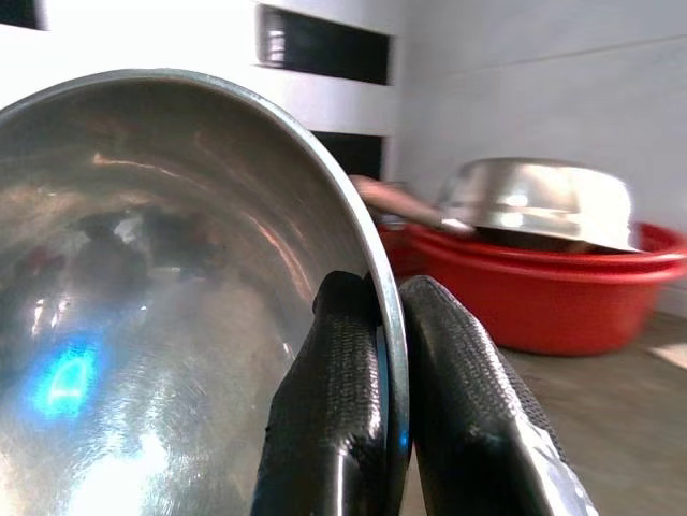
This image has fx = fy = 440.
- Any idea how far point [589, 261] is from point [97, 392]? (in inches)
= 14.8
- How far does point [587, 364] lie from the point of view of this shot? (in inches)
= 16.1
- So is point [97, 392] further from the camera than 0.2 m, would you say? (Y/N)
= N
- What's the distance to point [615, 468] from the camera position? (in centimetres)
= 26.9
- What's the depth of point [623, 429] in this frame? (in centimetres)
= 31.0
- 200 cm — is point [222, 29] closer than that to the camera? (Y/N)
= Y
